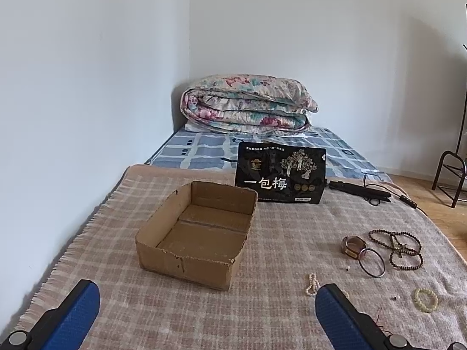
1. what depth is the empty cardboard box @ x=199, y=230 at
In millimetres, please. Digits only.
540
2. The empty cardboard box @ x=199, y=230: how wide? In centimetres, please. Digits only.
18.6
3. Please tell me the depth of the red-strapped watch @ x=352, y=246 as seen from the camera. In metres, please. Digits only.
0.481
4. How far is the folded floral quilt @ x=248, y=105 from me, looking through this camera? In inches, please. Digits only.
51.0
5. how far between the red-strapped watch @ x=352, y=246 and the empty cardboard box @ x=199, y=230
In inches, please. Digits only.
12.9
